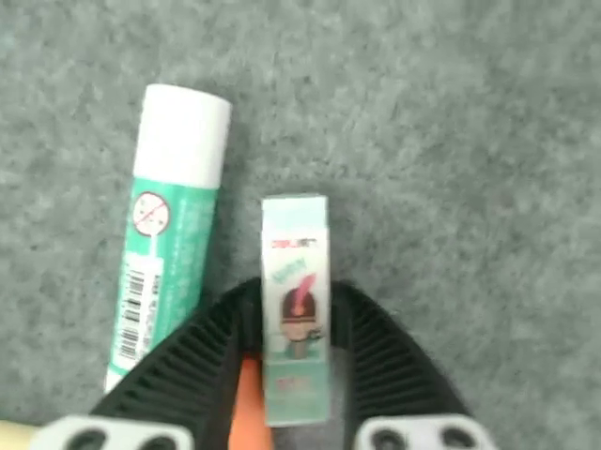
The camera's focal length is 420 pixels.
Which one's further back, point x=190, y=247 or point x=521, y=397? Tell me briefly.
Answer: Probably point x=521, y=397.
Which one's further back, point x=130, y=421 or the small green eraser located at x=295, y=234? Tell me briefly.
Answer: Probably the small green eraser located at x=295, y=234.
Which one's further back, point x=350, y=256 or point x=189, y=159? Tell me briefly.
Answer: Probably point x=350, y=256.
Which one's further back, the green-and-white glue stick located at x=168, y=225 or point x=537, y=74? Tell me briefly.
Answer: Probably point x=537, y=74.
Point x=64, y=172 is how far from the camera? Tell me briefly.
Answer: Around 10.8 cm.
